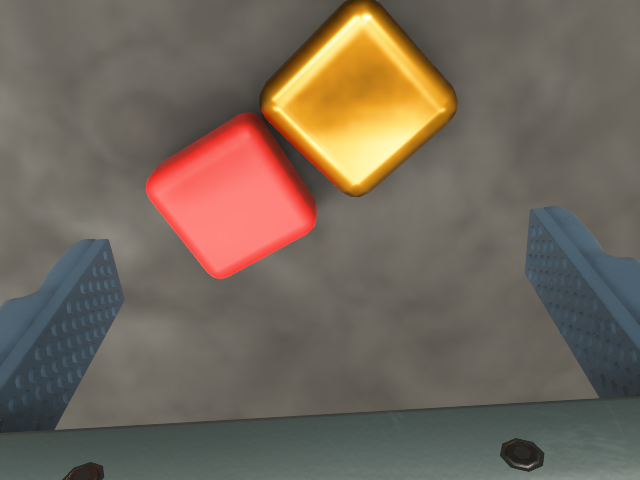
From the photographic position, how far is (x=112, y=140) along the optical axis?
21.2cm

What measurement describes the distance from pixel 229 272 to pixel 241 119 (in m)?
0.053

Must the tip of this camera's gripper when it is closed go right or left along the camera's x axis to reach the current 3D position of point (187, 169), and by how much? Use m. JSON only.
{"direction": "left", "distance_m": 0.042}

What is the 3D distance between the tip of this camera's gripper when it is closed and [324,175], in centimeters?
4.5

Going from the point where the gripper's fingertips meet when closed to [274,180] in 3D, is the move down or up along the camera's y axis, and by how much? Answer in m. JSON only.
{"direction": "up", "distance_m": 0.024}

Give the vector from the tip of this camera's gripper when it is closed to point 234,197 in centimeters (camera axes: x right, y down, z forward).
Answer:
(-2.8, -1.8, 3.4)

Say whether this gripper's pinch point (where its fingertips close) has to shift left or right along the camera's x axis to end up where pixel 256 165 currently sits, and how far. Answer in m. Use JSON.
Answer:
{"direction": "left", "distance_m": 0.020}

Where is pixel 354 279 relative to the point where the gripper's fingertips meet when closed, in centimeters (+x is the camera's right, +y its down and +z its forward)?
(1.4, 1.1, 7.3)

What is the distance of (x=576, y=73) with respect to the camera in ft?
0.659

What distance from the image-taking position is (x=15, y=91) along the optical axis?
20.4 centimetres

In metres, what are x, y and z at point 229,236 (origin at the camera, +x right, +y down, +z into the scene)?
(-0.031, -0.001, 0.204)

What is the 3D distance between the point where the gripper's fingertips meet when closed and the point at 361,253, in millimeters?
69

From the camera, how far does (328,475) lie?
0.222 ft

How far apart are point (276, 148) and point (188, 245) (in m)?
0.045

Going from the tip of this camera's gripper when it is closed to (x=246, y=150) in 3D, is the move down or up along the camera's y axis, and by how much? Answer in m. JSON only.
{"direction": "up", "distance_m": 0.033}

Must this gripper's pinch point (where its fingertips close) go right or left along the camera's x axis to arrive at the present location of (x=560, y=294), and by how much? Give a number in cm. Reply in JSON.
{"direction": "right", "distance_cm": 5.5}

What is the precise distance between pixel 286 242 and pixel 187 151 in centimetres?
4.5

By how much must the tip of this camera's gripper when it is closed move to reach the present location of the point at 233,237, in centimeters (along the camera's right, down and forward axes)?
(-2.9, -0.5, 4.0)

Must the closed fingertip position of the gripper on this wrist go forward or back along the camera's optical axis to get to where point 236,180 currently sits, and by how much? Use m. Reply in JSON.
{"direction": "forward", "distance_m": 0.031}

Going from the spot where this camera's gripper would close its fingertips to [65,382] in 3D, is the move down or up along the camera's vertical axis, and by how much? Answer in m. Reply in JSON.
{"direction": "down", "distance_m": 0.026}
